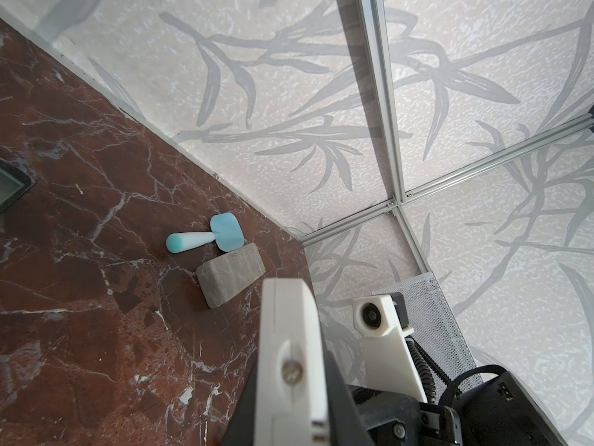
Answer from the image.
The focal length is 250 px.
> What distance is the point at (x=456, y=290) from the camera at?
0.75 meters
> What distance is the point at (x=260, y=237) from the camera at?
0.64 meters
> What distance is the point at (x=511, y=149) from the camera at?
0.79 meters
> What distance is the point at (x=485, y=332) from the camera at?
0.69 meters
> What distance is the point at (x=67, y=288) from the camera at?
0.24 meters
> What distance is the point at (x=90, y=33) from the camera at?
0.33 meters
